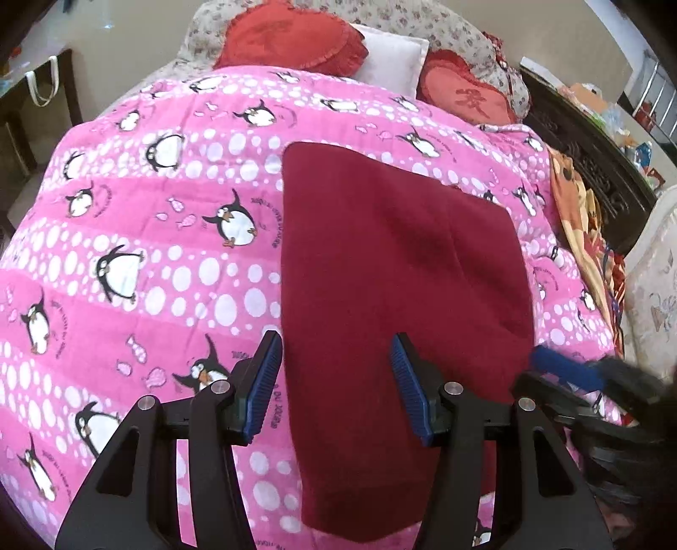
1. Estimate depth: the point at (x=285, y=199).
approx. 16.7 centimeters
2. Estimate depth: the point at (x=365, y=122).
approx. 26.5 centimeters
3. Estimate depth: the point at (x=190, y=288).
approx. 18.1 centimeters
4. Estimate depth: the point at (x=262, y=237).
approx. 21.6 centimeters
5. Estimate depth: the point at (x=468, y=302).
approx. 15.0 centimeters
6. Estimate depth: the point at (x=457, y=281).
approx. 15.7 centimeters
